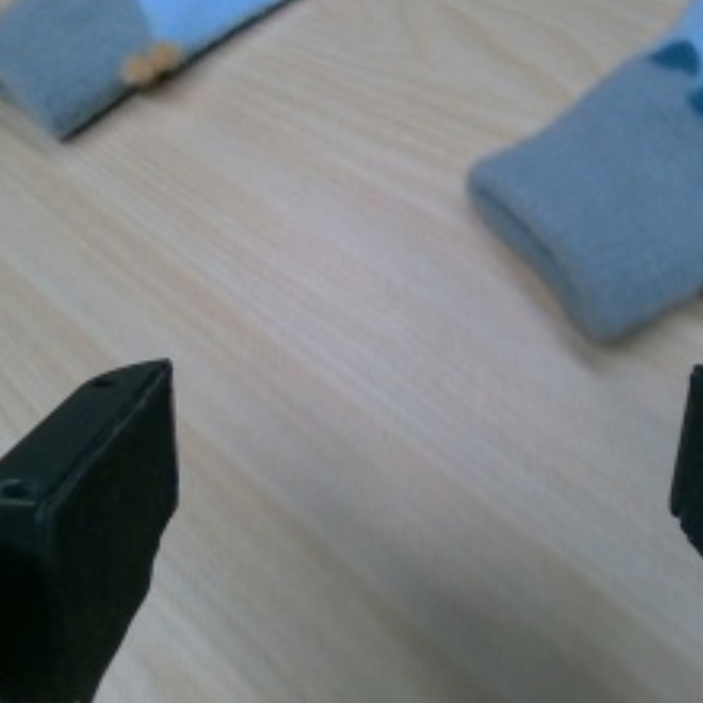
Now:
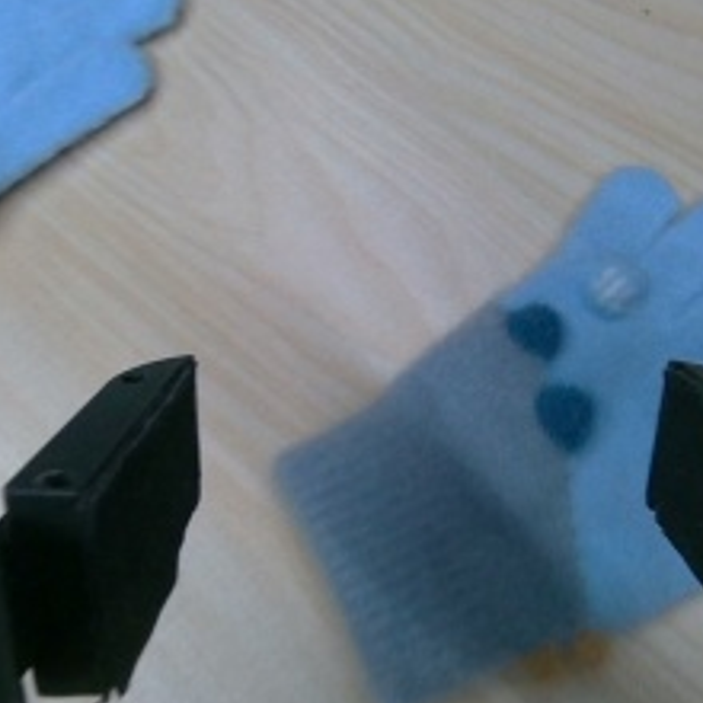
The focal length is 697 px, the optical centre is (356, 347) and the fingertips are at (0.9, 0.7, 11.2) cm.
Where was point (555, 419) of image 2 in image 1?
out of view
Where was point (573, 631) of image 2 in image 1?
out of view
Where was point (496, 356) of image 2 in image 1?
[646, 80]
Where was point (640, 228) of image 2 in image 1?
out of view
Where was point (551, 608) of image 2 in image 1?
out of view
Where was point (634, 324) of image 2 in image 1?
out of view
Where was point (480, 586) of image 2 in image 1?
[672, 221]
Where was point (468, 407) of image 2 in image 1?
[629, 112]
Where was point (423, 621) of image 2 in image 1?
[629, 250]
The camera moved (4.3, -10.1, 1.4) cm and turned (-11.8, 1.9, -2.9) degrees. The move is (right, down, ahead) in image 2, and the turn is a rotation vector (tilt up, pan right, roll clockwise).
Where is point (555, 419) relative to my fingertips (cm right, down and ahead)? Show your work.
Same point in image 1: out of view, so can't triangulate
Estimated depth ~ 14.1 cm
Right of the camera = (x - centre x) * depth / focal length = (555 - 356) * 14.1 / 697 = 4.0 cm
Down from the camera = (y - centre y) * depth / focal length = (419 - 347) * 14.1 / 697 = 1.5 cm
Offset = (right, down, depth) - fingertips = (4.0, 1.5, 14.1) - (0.9, 0.7, 11.2) = (3.1, 0.8, 2.9) cm
Would closing now pinch that exact spot? no
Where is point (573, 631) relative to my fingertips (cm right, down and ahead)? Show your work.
Same point in image 1: out of view, so can't triangulate
Estimated depth ~ 13.4 cm
Right of the camera = (x - centre x) * depth / focal length = (573 - 356) * 13.4 / 697 = 4.2 cm
Down from the camera = (y - centre y) * depth / focal length = (631 - 347) * 13.4 / 697 = 5.5 cm
Offset = (right, down, depth) - fingertips = (4.2, 5.5, 13.4) - (0.9, 0.7, 11.2) = (3.3, 4.8, 2.2) cm
Would closing now pinch that exact spot? no
